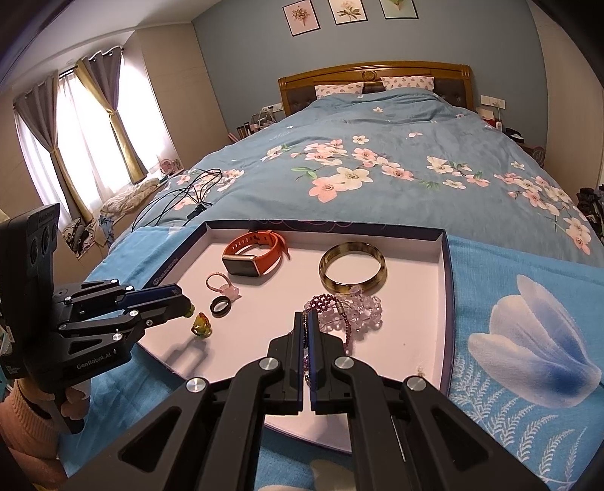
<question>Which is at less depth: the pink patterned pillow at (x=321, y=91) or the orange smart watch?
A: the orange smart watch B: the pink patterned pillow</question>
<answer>A</answer>
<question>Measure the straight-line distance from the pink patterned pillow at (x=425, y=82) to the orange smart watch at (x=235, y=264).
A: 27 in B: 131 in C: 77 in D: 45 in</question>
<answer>C</answer>
